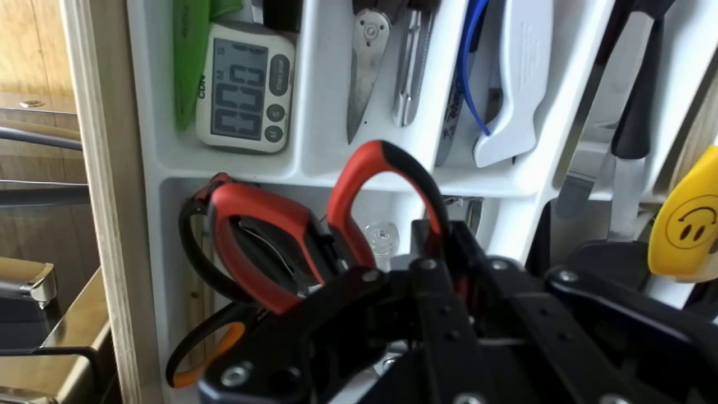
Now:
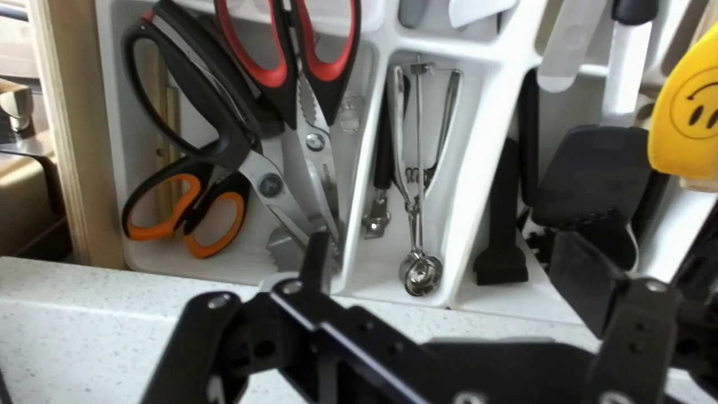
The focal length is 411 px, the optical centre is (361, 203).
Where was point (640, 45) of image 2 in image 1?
[637, 176]
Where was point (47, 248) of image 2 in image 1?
out of view
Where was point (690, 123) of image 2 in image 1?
[681, 238]
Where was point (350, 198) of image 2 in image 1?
hidden
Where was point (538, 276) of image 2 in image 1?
hidden
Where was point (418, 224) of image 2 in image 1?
hidden
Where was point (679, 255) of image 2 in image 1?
hidden
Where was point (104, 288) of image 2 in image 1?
out of view
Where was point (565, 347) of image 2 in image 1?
on the gripper
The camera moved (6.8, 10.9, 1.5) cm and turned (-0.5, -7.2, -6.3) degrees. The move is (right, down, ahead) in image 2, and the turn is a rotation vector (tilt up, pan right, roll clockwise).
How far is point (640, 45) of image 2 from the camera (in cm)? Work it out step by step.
In image 1: (637, 176)
Lens distortion: small
Corrected for the turn = (637, 176) rotated by (0.5, 7.2, 6.3) degrees = (721, 206)
Shift in y = 206 − 45 = 161 px
Pixels from centre = 206 − 203 = 3 px
Depth = (focal length × move down − pixels from centre × move ahead) / shift = (411 × 10.9 − 3 × 1.5) / 161 = (4479.9 − 4.5) / 161 = 4475.4 / 161 = 27.8 cm
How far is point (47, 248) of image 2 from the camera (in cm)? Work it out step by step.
In image 1: out of view, so can't triangulate
Estimated depth ≈ 29.8 cm
